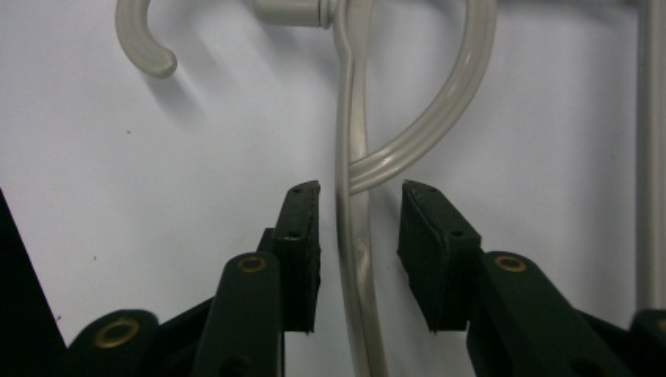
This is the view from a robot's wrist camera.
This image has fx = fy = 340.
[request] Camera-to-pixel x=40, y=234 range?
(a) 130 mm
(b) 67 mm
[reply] a
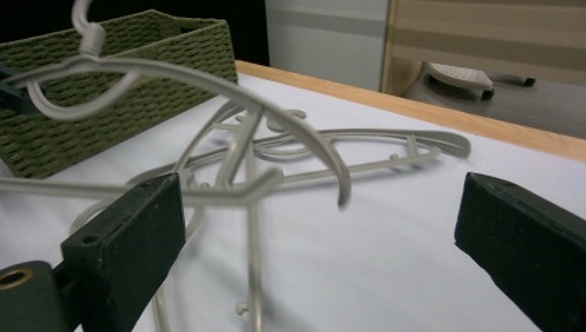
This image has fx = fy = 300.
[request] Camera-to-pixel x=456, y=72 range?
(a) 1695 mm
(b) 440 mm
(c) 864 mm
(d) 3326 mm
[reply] a
